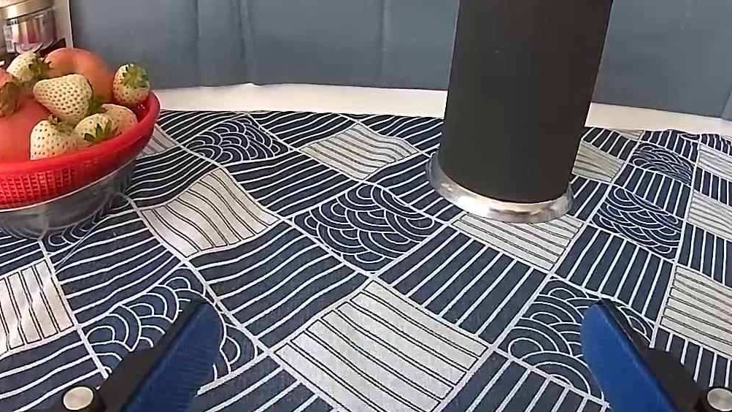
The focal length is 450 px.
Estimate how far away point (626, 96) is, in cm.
53.7
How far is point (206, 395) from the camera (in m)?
0.164
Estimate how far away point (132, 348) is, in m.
0.175
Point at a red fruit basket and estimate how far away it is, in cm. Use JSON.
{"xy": [41, 182], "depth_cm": 18.5}
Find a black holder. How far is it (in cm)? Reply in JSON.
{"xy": [519, 96], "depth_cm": 27.1}
